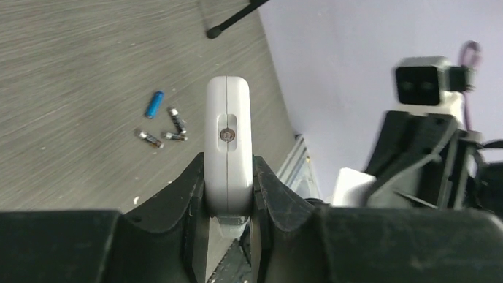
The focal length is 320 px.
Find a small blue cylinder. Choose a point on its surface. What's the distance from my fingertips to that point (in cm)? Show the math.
Where the fingertips would meet: at (226, 159), depth ≈ 14.9 cm
Small blue cylinder: at (157, 99), depth ≈ 44.0 cm
Forward = object depth − fingertip depth = 44.0 − 14.9 = 29.1 cm
Right of the fingertips ≈ -10.3 cm
Down from the fingertips ≈ -4.7 cm
Straight-line distance = √(forward² + right² + down²) = √(29.1² + (-10.3)² + (-4.7)²) = 31.2 cm
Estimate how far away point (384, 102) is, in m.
0.752
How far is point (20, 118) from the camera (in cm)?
29.9
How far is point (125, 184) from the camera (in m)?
0.390
